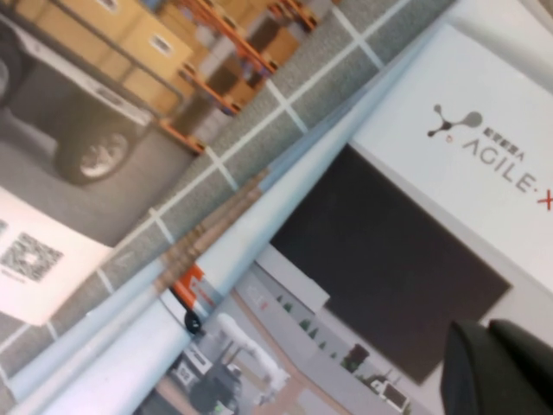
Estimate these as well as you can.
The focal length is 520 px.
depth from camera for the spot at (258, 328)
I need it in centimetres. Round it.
Roughly 22 centimetres.

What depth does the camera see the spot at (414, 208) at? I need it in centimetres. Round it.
Roughly 21 centimetres from the viewpoint.

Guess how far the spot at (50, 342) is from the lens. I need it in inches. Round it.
That's 11 inches.

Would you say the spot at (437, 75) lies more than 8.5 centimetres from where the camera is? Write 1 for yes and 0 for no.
1

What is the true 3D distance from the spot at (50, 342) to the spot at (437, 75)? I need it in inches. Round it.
It comes to 9 inches.

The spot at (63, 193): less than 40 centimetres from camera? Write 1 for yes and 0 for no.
1

